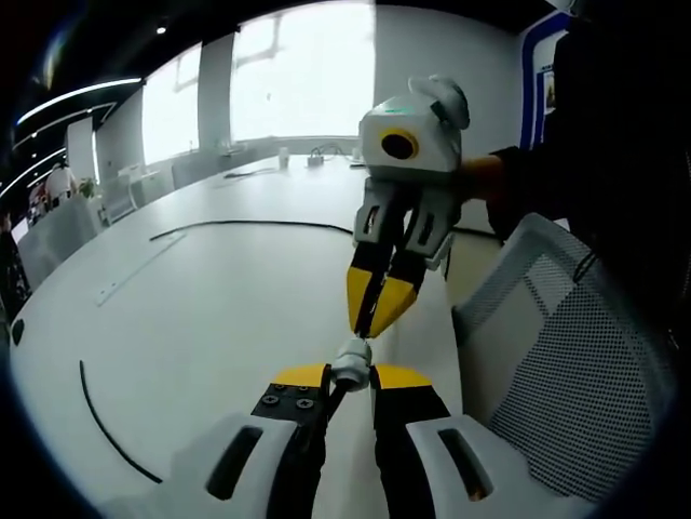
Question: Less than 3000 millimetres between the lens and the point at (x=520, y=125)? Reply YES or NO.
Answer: YES

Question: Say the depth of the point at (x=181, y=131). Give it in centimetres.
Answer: approx. 235.8 centimetres

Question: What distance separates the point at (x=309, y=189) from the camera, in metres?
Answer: approx. 0.787 metres

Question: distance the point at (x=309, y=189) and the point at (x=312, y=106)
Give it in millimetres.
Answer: approx. 1913 millimetres

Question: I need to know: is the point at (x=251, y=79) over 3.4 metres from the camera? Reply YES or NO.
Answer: NO

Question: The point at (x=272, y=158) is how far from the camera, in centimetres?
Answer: approx. 174.2 centimetres

